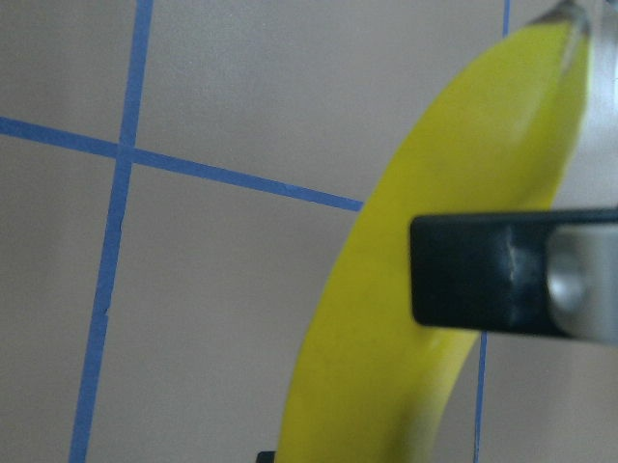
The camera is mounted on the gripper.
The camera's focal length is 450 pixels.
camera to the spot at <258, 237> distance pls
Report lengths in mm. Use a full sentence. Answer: The spot at <258, 237> lies at roughly 347 mm from the camera.
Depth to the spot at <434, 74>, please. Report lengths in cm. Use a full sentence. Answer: The range from the camera to the spot at <434, 74> is 46.1 cm.
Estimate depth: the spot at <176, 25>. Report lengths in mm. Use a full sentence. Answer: The z-distance from the camera to the spot at <176, 25> is 314 mm.
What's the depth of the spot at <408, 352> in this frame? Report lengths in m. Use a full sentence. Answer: From the lens, the spot at <408, 352> is about 0.093 m away.
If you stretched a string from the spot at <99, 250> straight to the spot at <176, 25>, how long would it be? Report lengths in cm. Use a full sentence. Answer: distance from the spot at <99, 250> to the spot at <176, 25> is roughly 16.4 cm
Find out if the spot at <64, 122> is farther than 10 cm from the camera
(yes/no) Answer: Yes.
